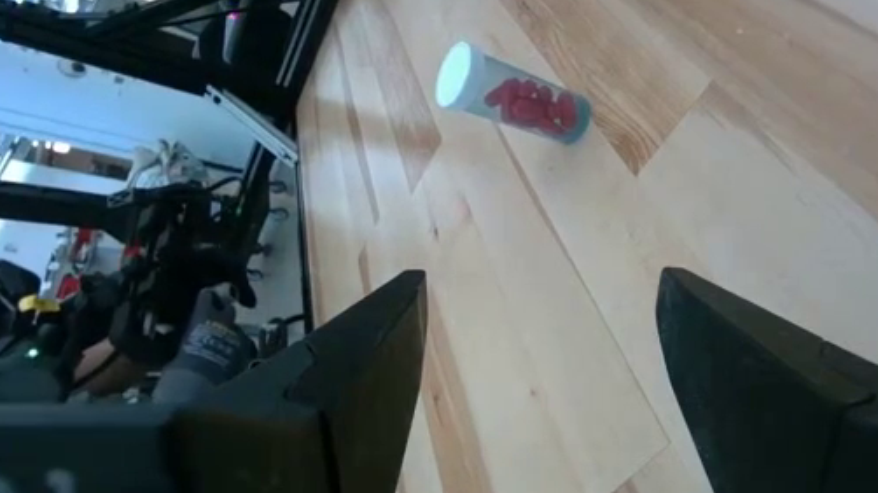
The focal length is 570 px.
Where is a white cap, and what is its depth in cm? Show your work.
Pixel: (462, 65)
Endpoints: (452, 107), (467, 45)
Size in pixels = sqrt((467 - 452)**2 + (107 - 45)**2) = 64 px
Actual size ~ 2.5 cm
Depth = focal length * actual size / size in pixels = 570 * 2.5 / 64 = 22.3 cm
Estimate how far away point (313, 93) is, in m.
0.695
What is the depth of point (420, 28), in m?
0.427
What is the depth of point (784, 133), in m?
0.160
